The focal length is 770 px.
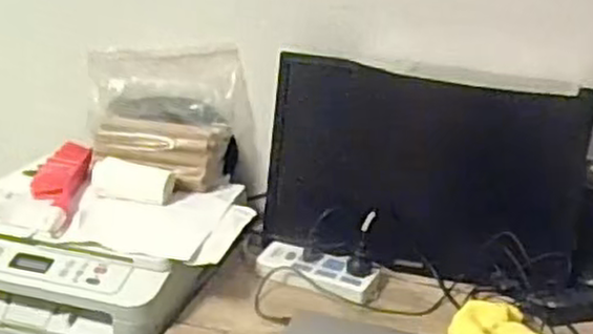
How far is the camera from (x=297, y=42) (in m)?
1.20

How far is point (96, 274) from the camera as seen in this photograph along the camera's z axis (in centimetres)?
105.0

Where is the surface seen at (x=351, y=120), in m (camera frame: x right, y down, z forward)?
(0.084, -0.072, 1.180)

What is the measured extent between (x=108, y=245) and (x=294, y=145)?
0.32 metres

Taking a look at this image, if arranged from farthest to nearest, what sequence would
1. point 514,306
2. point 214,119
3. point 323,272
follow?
1. point 214,119
2. point 323,272
3. point 514,306

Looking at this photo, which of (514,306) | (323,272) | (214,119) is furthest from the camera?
(214,119)

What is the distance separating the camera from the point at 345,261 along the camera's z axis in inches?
45.21

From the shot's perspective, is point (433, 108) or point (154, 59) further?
point (154, 59)

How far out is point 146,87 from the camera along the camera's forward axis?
129.7cm

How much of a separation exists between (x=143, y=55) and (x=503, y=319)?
2.397 feet

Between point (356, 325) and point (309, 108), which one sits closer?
point (356, 325)

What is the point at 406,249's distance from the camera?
1186 mm

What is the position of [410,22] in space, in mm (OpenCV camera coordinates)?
(169, -213, 1121)

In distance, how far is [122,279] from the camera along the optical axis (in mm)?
1046

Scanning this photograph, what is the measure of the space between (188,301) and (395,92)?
43.3cm

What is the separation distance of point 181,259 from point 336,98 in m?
0.34

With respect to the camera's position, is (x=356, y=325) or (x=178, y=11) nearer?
(x=356, y=325)

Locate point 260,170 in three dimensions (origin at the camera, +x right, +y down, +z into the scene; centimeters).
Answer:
(-6.0, 0.6, 129.6)

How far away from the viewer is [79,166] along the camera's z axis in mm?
1236

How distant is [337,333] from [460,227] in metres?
0.26

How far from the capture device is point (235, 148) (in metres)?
1.31

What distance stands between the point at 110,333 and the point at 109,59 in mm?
501

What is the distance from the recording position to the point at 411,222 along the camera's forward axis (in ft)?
3.88
